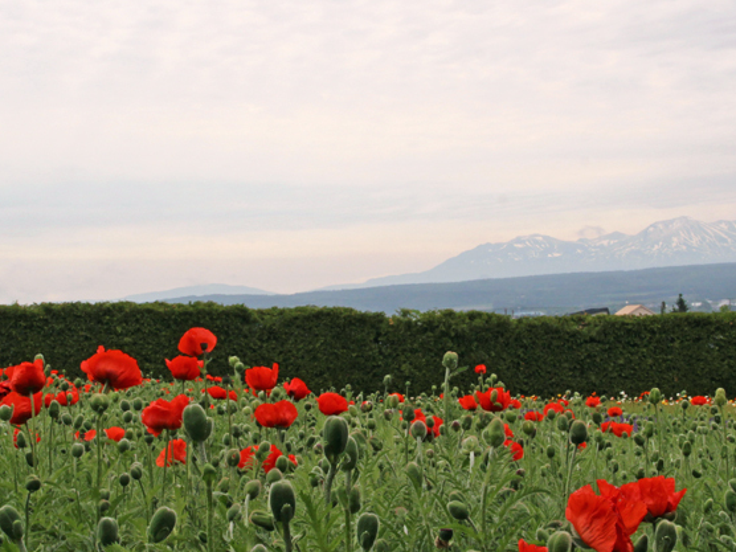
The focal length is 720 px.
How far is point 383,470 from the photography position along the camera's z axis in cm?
336

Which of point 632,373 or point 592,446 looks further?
point 632,373

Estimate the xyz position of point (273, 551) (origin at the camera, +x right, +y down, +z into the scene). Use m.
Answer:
(-0.22, 0.63, 1.62)

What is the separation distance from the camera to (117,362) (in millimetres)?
2892

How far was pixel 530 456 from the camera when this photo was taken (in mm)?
3905

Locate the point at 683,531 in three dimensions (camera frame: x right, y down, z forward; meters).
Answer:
(1.01, 0.82, 2.34)

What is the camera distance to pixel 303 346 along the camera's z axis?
1476 centimetres

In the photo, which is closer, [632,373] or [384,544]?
[384,544]

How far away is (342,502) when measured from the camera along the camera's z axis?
1771mm

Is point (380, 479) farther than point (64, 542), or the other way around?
point (380, 479)

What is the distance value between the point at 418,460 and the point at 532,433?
1351 millimetres

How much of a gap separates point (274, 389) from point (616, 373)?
1331cm

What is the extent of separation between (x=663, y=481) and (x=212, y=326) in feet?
44.3

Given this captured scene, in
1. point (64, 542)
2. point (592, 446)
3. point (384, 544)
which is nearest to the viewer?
point (384, 544)

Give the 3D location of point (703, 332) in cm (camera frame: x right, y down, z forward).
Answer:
(729, 126, 1614)

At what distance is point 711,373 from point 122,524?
16138 mm

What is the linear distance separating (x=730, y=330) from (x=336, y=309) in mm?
8663

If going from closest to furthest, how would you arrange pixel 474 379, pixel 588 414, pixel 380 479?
pixel 380 479 < pixel 588 414 < pixel 474 379

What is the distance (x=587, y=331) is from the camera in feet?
52.1

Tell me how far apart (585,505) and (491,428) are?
648 mm

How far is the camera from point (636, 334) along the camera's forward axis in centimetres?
1604

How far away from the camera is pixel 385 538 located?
2.20 m

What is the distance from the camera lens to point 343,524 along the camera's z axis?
1.93 metres
